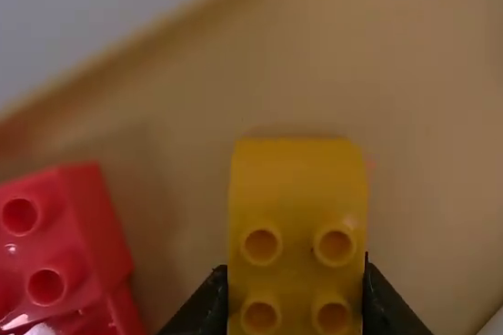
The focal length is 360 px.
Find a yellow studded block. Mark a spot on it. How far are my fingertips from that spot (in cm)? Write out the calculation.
Where the fingertips would meet: at (287, 286), depth: about 9.5 cm
Yellow studded block: at (297, 189), depth: about 8.1 cm
Ahead = object depth - fingertip depth = 8.1 - 9.5 = -1.4 cm
Right of the fingertips: about 0.2 cm
Down from the fingertips: about -2.7 cm
Straight-line distance = sqrt(ahead^2 + right^2 + down^2) = sqrt((-1.4)^2 + 0.2^2 + (-2.7)^2) = 3.0 cm
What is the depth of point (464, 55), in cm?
10.6
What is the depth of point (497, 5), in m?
0.106
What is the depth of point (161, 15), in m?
0.100
